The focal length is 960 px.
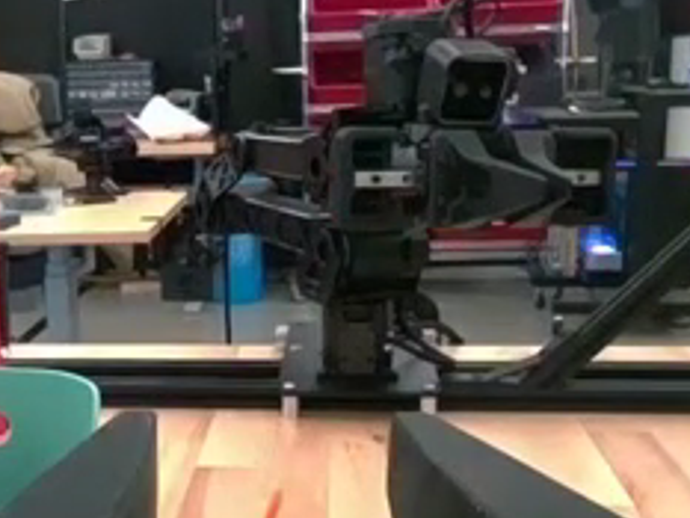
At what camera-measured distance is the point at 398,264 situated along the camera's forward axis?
2.477 feet

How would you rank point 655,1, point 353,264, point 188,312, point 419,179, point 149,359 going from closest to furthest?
point 419,179
point 353,264
point 149,359
point 188,312
point 655,1

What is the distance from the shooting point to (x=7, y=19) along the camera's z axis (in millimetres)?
4760

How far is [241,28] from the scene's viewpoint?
4757 mm

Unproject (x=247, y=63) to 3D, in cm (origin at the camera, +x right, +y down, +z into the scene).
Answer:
(-49.8, -97.0, 479.0)

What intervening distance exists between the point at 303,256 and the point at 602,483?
0.285 meters

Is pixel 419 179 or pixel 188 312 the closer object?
pixel 419 179

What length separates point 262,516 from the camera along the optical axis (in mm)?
582

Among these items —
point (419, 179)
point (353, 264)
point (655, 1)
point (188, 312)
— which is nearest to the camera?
point (419, 179)

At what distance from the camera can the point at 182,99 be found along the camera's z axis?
483.3 cm

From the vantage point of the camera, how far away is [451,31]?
0.669m

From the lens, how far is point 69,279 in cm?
241.9

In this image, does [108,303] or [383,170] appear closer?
[383,170]

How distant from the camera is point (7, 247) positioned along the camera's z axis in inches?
80.95

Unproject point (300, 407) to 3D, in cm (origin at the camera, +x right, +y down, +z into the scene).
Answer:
(-3.7, 11.8, 76.3)

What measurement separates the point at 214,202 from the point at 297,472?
0.343m

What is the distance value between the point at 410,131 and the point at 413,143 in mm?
19

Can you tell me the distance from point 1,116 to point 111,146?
0.578 metres

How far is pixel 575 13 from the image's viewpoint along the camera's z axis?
4.601 meters

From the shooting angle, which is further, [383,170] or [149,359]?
[149,359]

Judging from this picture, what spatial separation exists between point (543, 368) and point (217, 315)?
2914 mm

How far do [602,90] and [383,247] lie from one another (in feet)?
12.777

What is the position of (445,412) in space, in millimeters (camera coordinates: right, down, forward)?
(75, 120, 765)
